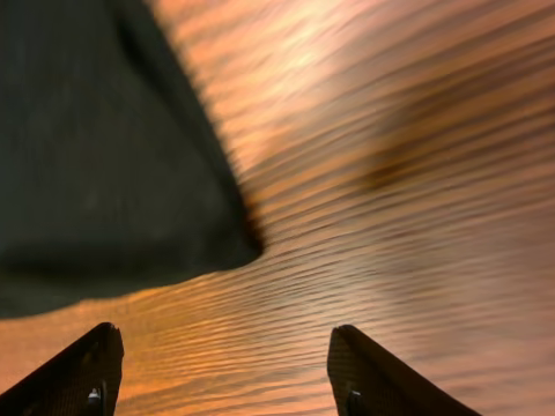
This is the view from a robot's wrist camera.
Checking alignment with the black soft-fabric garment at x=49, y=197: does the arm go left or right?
left
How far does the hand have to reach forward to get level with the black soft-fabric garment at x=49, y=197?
roughly 8.9 centimetres
